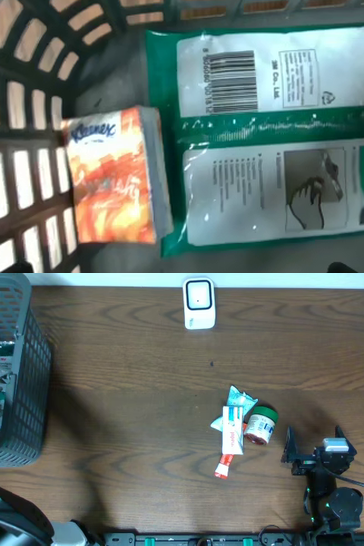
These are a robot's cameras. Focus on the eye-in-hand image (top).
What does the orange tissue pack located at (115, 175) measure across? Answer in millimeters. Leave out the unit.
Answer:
52
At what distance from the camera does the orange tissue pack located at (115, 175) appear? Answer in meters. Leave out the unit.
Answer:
0.197
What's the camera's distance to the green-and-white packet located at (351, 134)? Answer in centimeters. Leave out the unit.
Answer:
22.5
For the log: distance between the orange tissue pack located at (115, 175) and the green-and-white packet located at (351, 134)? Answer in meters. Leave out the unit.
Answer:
0.147
